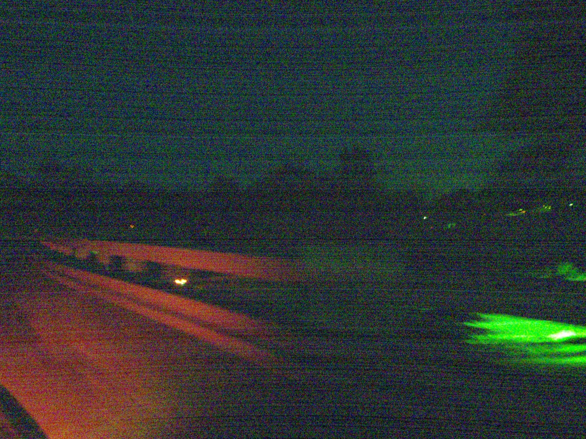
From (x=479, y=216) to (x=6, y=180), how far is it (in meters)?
77.5

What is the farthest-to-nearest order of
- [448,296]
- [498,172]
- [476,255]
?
[498,172] > [476,255] > [448,296]

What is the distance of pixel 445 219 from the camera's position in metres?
9.34

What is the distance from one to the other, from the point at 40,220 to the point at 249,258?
43649mm

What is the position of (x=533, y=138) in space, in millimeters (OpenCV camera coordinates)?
(6845, -2256, 10332)

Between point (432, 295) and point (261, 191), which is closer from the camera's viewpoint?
point (432, 295)

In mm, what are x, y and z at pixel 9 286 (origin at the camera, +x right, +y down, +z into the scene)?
(-10007, 2304, 12986)

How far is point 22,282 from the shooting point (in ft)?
43.7

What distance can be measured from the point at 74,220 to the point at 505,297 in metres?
78.2

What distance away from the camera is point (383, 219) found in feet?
29.4

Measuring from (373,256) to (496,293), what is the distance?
11.2 feet

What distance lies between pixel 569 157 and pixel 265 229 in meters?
47.5

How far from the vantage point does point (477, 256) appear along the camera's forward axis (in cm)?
889

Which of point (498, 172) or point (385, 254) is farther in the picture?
point (498, 172)

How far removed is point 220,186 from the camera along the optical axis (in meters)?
70.6

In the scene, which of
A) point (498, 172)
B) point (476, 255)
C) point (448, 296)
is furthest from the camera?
point (498, 172)

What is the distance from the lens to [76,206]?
228 ft

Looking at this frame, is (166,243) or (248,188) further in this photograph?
(248,188)

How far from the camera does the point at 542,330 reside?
1690 mm

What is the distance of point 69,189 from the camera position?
78669mm

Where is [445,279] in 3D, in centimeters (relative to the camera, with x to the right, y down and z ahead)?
(344, 131, 823)

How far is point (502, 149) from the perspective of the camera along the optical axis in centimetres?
1215

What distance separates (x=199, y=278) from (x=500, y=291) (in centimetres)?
821
